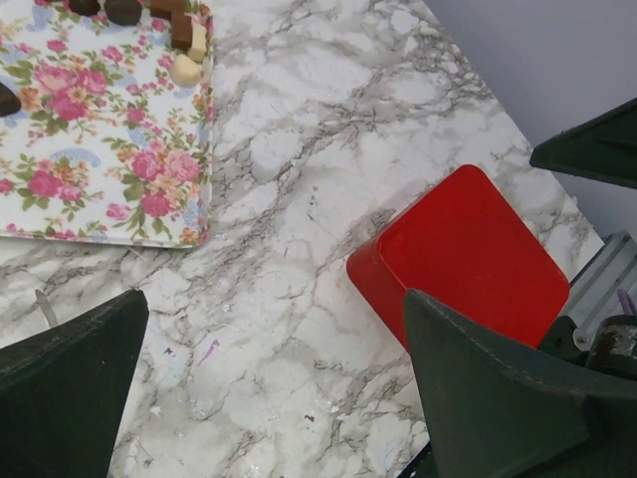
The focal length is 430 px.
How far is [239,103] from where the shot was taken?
46.9 cm

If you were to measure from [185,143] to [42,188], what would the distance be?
0.13 m

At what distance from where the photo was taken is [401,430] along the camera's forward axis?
0.41 m

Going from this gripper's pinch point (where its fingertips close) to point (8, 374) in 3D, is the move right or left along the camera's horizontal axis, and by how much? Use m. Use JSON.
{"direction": "left", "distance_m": 0.040}

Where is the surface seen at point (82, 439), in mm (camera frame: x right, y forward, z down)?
(-56, 98, 48)

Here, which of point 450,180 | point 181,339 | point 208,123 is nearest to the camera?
point 181,339

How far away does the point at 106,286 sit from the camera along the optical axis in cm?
34.8

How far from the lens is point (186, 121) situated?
1.408ft

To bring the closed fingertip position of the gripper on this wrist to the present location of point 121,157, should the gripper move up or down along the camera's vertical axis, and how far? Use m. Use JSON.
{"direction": "up", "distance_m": 0.096}

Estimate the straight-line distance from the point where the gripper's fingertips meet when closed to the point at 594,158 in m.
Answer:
0.23

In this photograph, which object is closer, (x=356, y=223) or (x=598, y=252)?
(x=356, y=223)

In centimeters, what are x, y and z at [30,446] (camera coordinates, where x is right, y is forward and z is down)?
(-5.5, 7.9, 4.0)

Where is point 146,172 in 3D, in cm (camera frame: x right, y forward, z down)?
(-16.0, 39.3, -6.2)

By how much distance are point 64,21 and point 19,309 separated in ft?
0.94

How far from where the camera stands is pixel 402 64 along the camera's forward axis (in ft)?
1.99

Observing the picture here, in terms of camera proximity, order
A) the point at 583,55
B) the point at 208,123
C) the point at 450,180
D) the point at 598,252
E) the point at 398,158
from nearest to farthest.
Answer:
1. the point at 208,123
2. the point at 450,180
3. the point at 398,158
4. the point at 583,55
5. the point at 598,252

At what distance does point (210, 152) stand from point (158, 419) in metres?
0.24

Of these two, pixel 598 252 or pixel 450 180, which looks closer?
pixel 450 180

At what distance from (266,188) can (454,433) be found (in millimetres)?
364

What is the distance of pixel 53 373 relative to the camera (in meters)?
0.09

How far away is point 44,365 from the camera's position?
0.273ft

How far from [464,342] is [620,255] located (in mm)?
687

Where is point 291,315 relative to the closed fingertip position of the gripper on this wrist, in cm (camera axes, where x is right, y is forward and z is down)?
(-1.1, 25.9, 5.2)

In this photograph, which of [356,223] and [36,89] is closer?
[36,89]

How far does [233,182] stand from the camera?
0.43 m

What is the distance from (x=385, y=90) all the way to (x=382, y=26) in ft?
0.38

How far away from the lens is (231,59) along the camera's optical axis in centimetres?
48.5
